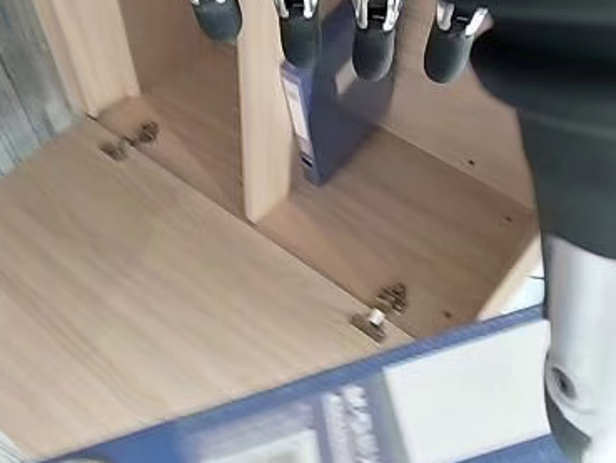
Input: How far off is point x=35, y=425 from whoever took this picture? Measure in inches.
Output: about 28.4 inches
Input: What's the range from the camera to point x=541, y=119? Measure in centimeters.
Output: about 6.5 centimeters
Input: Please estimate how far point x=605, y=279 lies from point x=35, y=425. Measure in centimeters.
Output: about 79.6 centimeters
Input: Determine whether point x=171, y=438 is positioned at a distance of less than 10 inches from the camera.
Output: yes
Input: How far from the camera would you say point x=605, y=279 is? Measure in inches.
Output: about 3.0 inches
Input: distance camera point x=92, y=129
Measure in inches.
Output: about 37.5 inches
